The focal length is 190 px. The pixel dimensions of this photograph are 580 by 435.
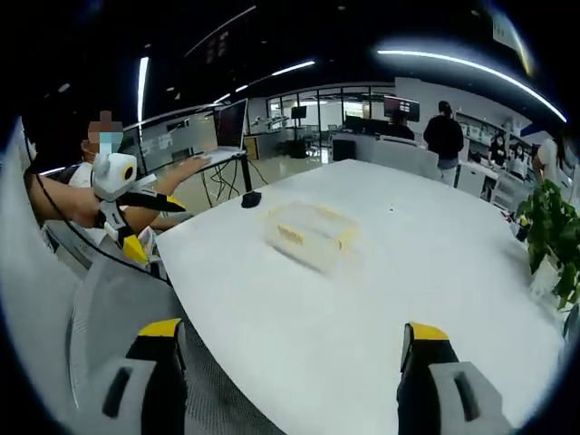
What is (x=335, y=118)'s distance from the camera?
4568 mm

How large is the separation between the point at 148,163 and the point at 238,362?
6.036 meters

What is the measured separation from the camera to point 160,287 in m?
0.302

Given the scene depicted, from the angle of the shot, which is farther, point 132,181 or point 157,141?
point 157,141

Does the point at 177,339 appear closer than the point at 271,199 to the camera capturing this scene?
Yes

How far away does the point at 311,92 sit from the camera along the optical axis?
454.6 centimetres

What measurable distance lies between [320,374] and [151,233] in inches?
33.05

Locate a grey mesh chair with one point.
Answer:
[110, 308]

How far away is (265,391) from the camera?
174mm

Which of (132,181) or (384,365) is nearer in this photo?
(384,365)

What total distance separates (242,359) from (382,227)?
0.439 meters

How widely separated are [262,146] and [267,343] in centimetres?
511.4

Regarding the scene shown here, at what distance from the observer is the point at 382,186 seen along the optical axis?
28.31 inches

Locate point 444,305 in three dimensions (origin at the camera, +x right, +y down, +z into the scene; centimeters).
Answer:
(27.4, 13.2, 23.7)

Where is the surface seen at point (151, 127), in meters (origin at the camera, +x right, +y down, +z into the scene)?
(-3.974, -2.990, 3.808)

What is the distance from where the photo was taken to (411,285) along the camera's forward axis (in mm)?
292

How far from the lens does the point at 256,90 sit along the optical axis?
16.637 ft

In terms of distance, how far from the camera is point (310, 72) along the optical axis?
4149 mm
